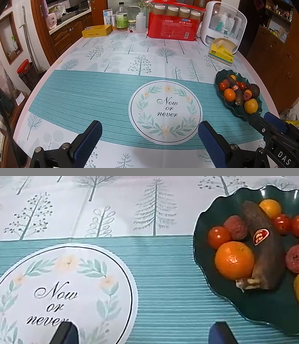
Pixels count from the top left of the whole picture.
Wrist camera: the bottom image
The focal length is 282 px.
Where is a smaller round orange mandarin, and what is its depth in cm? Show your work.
Location: (234, 260)
Edge pixels: (214, 261), (255, 261)
Size in pixels = 255 - 214 = 41 px
True size: about 4.4 cm
Distance from the camera = focal length * true size / size in pixels = 282 * 4.4 / 41 = 30.3 cm
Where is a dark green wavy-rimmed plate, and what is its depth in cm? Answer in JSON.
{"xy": [280, 310], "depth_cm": 26.6}
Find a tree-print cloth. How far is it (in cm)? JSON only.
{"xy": [59, 194], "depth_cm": 47.8}
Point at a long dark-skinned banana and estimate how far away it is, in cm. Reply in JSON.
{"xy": [265, 245], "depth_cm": 28.8}
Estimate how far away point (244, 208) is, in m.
0.346
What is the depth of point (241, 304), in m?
0.262
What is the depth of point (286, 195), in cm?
37.3
